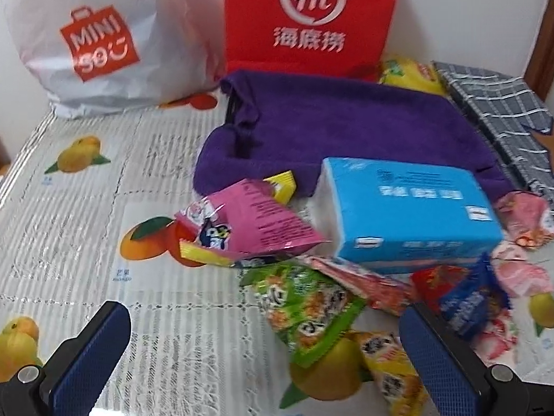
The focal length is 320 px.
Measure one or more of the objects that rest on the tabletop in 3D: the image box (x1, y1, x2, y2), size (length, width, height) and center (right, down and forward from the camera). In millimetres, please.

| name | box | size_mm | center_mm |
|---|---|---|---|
| green snack bag | [240, 261, 366, 368] | [89, 54, 55] | [16, 67, 200] |

